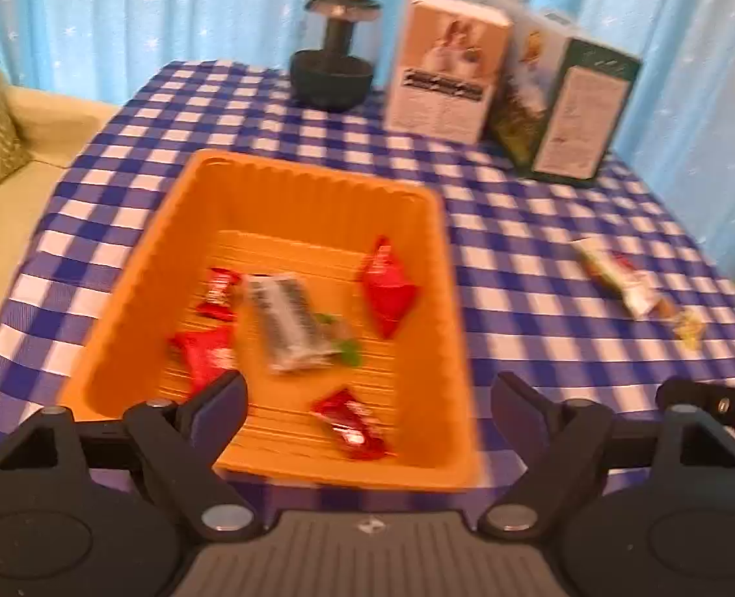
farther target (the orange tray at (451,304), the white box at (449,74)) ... the white box
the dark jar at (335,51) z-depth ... 60.9 centimetres
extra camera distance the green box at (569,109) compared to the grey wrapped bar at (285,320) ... 20.4 centimetres
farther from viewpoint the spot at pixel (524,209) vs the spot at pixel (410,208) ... the spot at pixel (524,209)
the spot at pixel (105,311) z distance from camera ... 24.9 centimetres
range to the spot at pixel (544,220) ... 53.2 centimetres
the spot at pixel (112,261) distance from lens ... 35.9 centimetres
